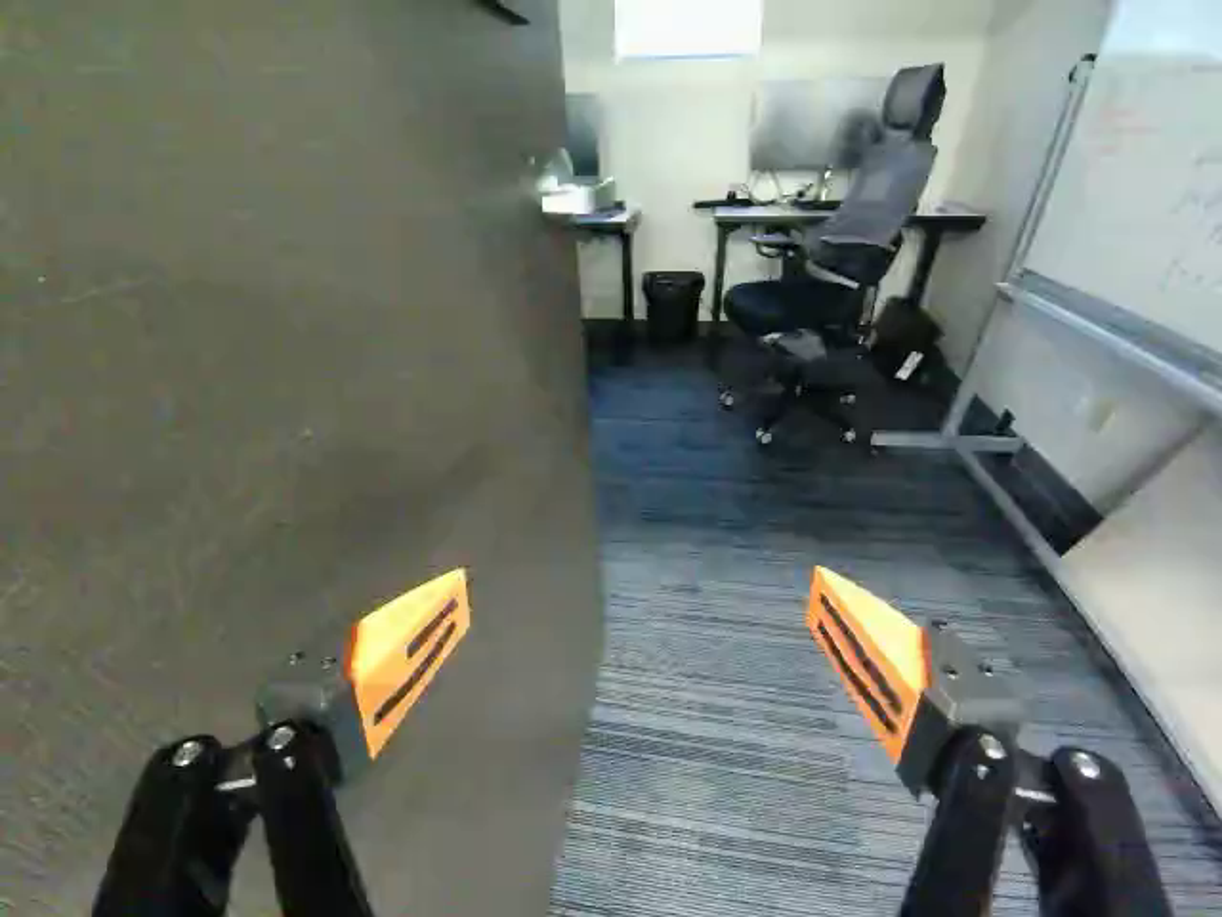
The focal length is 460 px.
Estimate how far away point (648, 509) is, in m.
1.606
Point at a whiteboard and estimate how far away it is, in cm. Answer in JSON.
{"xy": [1131, 220], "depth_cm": 99.7}
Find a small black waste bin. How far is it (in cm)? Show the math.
Position in the image: (673, 291)
Edge pixels: (648, 308), (697, 308)
Apparent span = 697 − 648 = 49 px
Actual span ≈ 30.5 cm
Distance = focal length × actual span ÷ apparent span = 460 × 30.5 ÷ 49 = 286.3 cm
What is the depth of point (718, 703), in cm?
104.1
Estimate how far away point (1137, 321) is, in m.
0.983
